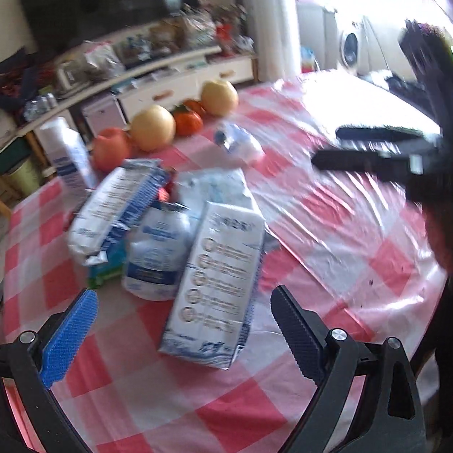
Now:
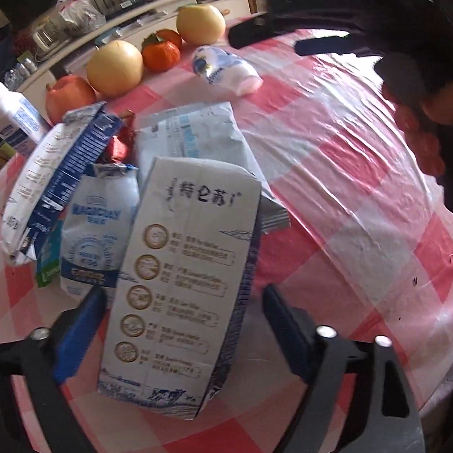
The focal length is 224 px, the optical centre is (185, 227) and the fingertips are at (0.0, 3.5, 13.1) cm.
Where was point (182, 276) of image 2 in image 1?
[223, 267]
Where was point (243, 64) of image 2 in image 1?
[251, 140]
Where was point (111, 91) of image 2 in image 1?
[146, 147]
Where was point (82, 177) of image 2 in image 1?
[151, 209]
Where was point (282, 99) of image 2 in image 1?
[277, 167]
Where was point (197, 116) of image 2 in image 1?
[221, 178]
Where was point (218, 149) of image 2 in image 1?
[235, 201]
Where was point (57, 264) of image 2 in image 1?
[119, 269]
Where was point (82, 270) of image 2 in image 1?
[145, 271]
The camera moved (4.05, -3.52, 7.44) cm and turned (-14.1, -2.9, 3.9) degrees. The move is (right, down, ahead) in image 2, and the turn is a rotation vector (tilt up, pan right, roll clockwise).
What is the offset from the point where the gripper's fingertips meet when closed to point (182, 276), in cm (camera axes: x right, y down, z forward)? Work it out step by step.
In image 1: (223, 267)
Lens distortion: small
Corrected for the turn = (223, 267) rotated by (14.1, 2.9, -3.9) degrees = (235, 209)
Disparity in y = 209 - 276 = -67 px
Pixels from centre = 209 - 227 = -18 px
Depth = (focal length * move down - pixels from centre * move ahead) / disparity = (224 * (-3.52) - (-18) * 7.44) / (-67) = (-788.48 - (-133.92)) / (-67) = -654.56 / (-67) = 9.8 cm
Right of the camera = (x - centre x) * depth / focal length = (182 - 185) * 9.8 / 224 = -0.1 cm
Down from the camera = (y - centre y) * depth / focal length = (276 - 227) * 9.8 / 224 = 2.1 cm
Offset = (right, down, depth) - fingertips = (-0.1, 2.1, 9.8) - (0.0, 3.5, 13.1) = (-0.1, -1.4, -3.3) cm
Is that point where the fingertips would close? no
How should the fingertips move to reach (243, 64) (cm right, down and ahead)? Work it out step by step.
In image 1: (251, 140)
Lens distortion: too large to triangulate
Depth ~ 17.9 cm
Right of the camera ~ 5.9 cm
Down from the camera ~ -16.8 cm
Offset = (right, down, depth) - fingertips = (5.9, -16.8, 17.9) - (0.0, 3.5, 13.1) = (5.9, -20.3, 4.8) cm
Is that point where the fingertips would close? no
